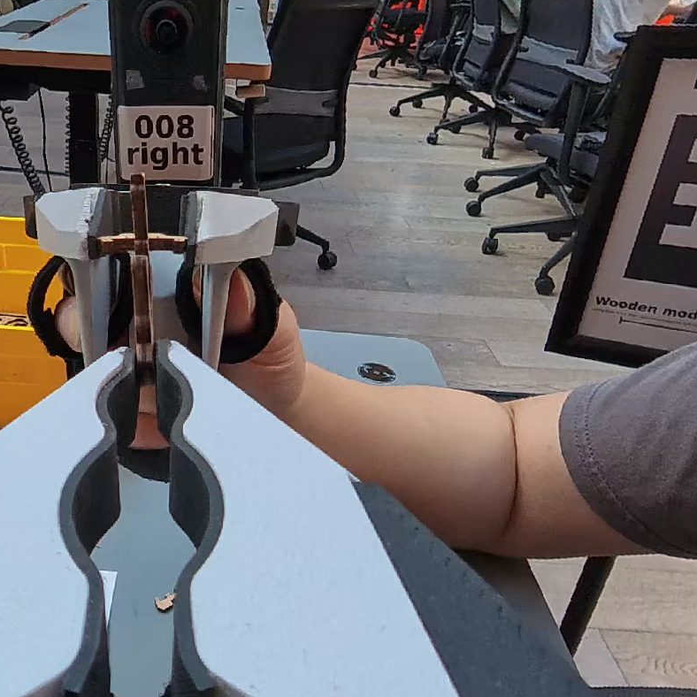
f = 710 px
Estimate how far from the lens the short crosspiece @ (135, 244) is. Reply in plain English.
It's about 0.15 m away.
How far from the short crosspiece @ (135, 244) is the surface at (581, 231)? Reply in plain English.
About 0.70 m, straight-line.
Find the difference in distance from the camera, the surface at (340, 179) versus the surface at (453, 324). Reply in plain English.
Something like 1.30 m.
